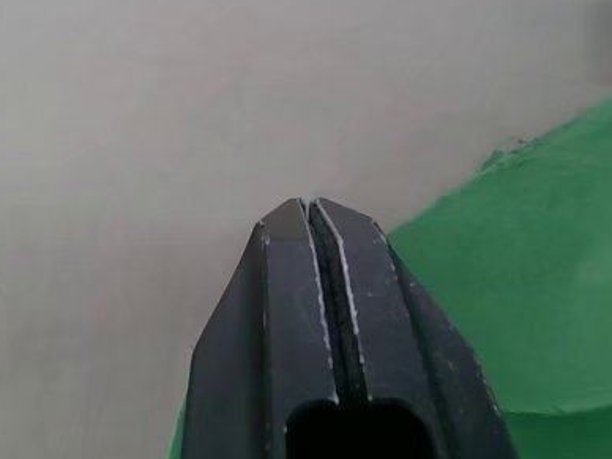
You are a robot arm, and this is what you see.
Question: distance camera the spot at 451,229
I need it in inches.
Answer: around 4.1 inches

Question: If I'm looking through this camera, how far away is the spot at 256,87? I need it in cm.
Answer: around 12.5 centimetres

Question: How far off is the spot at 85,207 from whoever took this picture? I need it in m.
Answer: around 0.109 metres

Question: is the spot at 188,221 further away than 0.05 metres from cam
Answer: yes

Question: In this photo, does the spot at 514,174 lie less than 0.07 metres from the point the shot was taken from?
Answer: no

